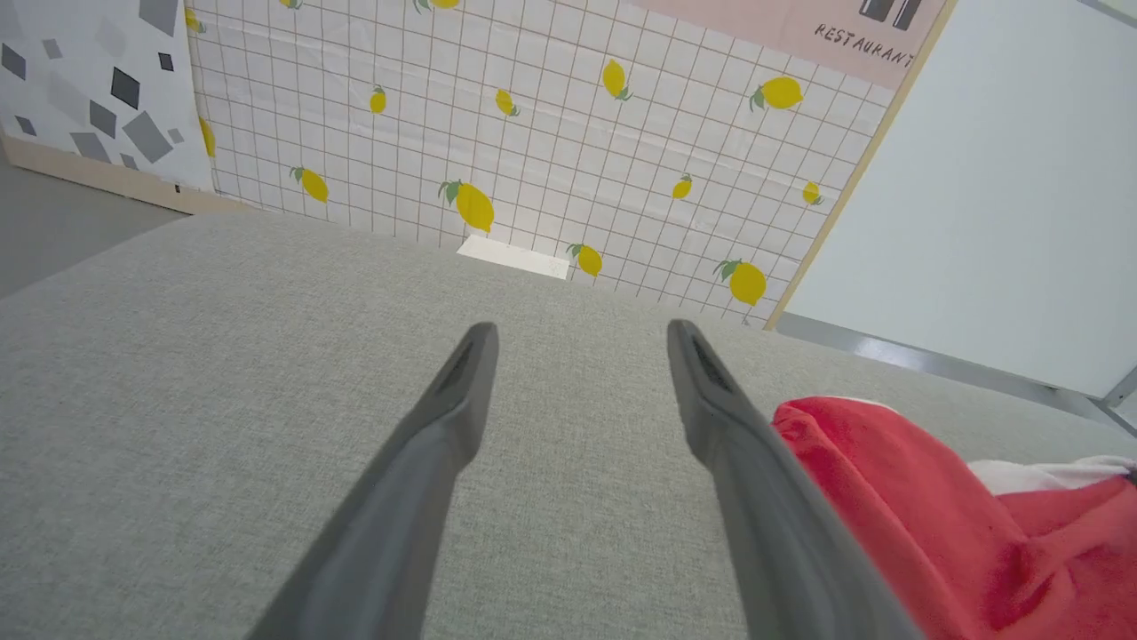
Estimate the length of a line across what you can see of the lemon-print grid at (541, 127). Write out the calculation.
True size ≈ 120.7 cm
Endpoints: (191, 43), (835, 199)
Size in the image = √((835 - 191)² + (199 - 43)²) = 663 px
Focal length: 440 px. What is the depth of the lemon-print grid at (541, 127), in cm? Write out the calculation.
Depth = focal length × true size / size in the image = 440 × 120.7 / 663 = 80.1 cm
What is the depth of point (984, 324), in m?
1.07
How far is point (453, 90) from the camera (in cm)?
76.1
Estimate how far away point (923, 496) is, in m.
0.20
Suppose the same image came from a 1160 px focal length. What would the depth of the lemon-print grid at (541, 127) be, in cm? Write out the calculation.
Depth = focal length × true size / size in the image = 1160 × 120.7 / 663 = 211.2 cm
